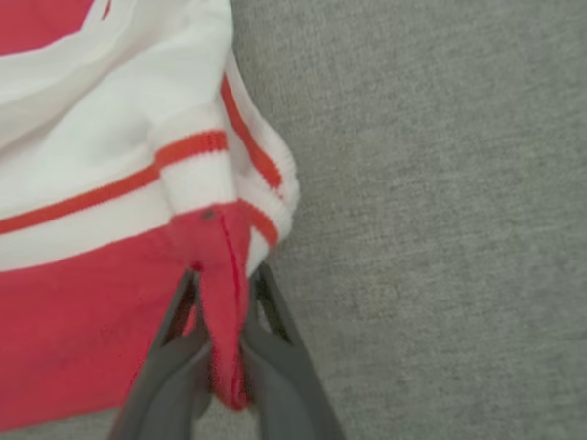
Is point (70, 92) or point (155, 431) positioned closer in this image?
point (155, 431)

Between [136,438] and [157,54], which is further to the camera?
[157,54]

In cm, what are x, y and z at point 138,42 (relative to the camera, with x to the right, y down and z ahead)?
(-4.3, -5.0, 13.1)

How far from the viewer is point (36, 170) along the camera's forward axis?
121 mm

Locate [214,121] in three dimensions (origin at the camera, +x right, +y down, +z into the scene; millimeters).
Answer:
(-17, -21, 104)

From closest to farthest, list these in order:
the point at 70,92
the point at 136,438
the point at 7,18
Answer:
1. the point at 136,438
2. the point at 70,92
3. the point at 7,18

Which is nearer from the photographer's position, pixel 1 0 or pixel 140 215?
pixel 140 215

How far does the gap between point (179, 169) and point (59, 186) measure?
0.131 ft

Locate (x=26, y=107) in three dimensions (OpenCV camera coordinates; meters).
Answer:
(-0.074, -0.032, 0.125)

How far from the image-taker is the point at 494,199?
132 millimetres

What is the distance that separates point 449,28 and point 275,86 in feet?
0.17

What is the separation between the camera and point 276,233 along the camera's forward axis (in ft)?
0.37

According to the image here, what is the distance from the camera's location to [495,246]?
0.420 feet

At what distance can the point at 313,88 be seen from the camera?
0.488ft

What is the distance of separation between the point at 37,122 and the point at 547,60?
0.459 feet

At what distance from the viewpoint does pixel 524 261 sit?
0.13m

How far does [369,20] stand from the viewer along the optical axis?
0.505 ft

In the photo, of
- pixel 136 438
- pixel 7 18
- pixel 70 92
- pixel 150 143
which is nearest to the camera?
pixel 136 438

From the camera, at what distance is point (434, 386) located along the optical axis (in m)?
0.12

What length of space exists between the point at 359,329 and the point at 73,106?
0.10 metres

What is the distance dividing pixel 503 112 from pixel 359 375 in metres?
0.08

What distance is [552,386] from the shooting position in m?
0.12

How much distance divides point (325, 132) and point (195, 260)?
0.215ft
